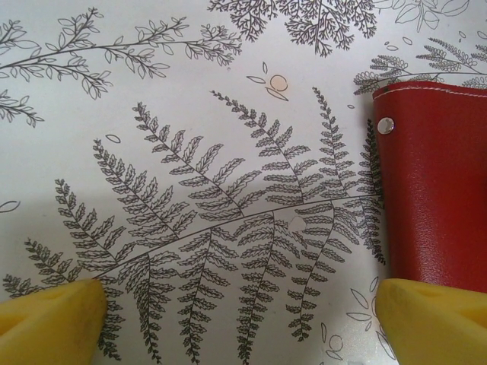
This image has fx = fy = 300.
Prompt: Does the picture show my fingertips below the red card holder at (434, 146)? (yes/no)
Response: yes

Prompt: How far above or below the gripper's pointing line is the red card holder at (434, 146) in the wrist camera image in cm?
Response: up by 3.5 cm

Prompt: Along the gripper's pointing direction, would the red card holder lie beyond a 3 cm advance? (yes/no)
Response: yes

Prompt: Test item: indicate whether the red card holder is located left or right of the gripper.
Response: right

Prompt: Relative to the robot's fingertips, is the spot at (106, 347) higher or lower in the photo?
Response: lower

